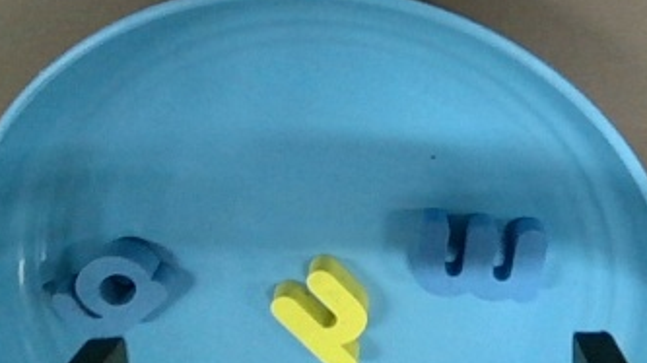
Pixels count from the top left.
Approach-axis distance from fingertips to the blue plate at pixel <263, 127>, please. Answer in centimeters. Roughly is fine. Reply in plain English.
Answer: The approach-axis offset between the TCP and the blue plate at pixel <263, 127> is 5 cm.
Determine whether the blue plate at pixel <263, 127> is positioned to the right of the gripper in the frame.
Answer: Nope.
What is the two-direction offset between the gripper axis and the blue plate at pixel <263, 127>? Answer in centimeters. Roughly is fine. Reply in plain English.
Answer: The in-plane displacement from the gripper axis to the blue plate at pixel <263, 127> amounts to 3 cm to the left and 4 cm up.
